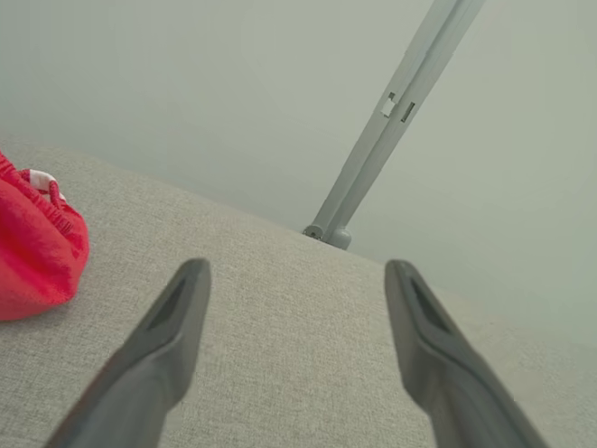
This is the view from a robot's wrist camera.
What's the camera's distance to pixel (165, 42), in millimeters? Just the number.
656
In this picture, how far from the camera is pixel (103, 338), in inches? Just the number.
9.9
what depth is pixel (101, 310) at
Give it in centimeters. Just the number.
26.6
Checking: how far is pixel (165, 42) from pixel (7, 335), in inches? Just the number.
21.3
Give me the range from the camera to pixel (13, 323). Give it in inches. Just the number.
9.2
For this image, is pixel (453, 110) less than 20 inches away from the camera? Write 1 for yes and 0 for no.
0
